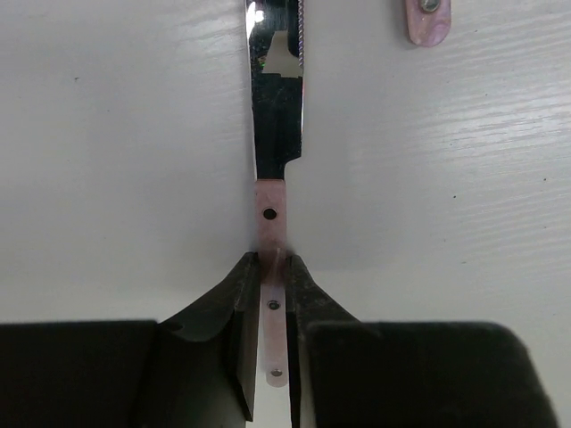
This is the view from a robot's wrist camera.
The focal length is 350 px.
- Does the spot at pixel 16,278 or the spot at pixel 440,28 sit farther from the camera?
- the spot at pixel 16,278
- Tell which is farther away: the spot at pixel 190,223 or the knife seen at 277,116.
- the spot at pixel 190,223
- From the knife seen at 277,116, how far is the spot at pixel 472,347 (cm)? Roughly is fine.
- ~10 centimeters
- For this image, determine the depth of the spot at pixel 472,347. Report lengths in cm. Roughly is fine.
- ~3 centimeters
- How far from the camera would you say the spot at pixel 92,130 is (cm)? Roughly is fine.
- ~13 centimeters
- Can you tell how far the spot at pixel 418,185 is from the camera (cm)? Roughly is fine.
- ~13 centimeters
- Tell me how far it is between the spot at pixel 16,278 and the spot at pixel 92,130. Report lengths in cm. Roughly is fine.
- ~9 centimeters
